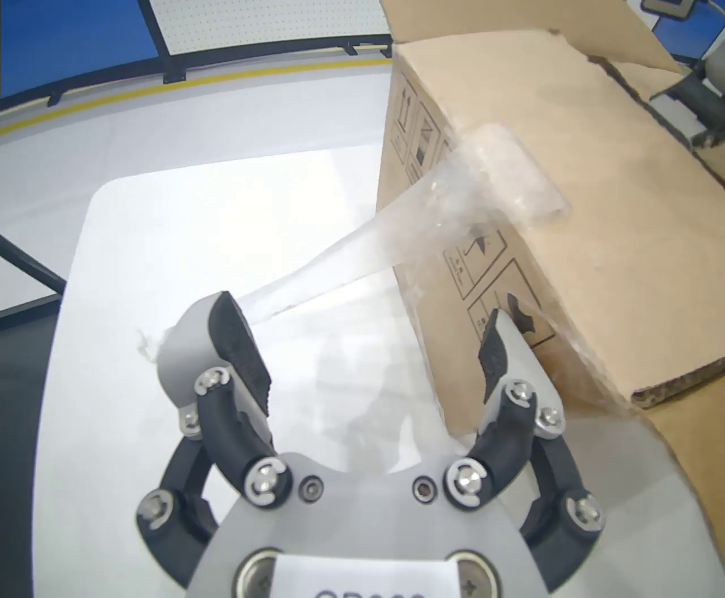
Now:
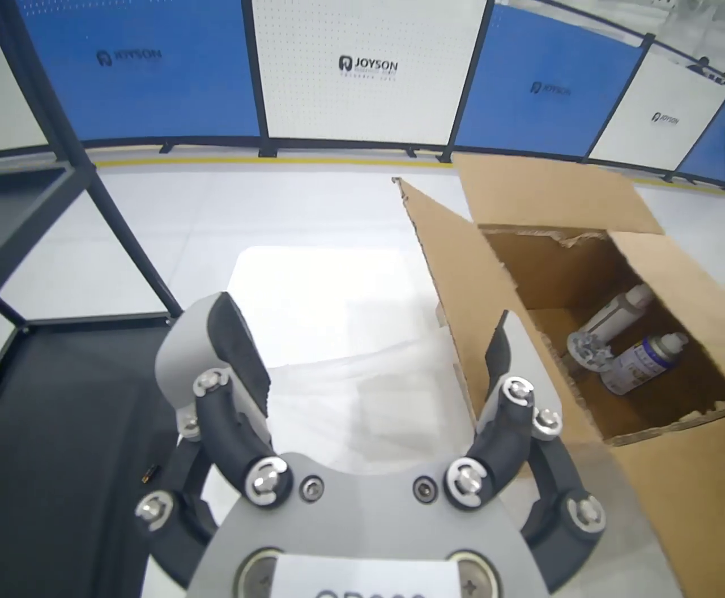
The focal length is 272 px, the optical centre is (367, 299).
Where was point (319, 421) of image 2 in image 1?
hidden
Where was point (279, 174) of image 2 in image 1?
[191, 101]
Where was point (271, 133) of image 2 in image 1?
[171, 50]
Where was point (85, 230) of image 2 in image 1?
out of view
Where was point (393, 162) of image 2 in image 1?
[330, 64]
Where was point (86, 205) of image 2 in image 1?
out of view
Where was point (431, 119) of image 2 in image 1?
[367, 2]
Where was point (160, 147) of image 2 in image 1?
[47, 99]
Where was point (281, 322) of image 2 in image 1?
[164, 281]
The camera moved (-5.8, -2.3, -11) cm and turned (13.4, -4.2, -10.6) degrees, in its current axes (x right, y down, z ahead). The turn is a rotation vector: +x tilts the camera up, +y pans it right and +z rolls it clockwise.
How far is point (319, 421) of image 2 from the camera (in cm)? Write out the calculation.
In image 1: hidden, so can't triangulate
Depth by eye ~ 30.3 cm
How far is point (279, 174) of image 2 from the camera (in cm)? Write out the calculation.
In image 1: (191, 101)
Lens distortion: too large to triangulate
Depth by eye ~ 182.3 cm
